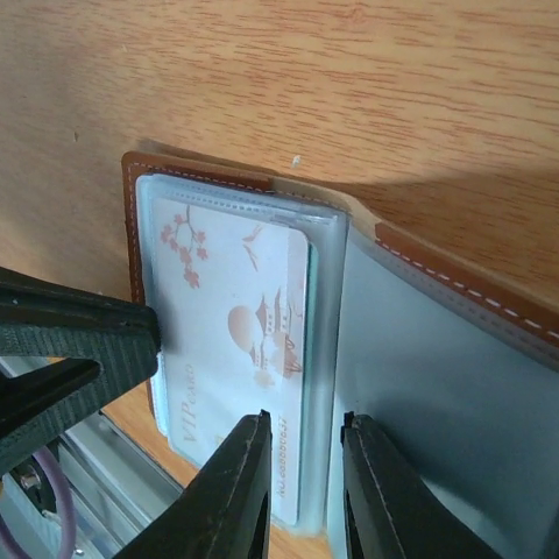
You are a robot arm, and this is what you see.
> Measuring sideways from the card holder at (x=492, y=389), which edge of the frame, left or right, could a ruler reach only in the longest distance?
left
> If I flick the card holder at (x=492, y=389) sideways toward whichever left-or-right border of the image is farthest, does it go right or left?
left
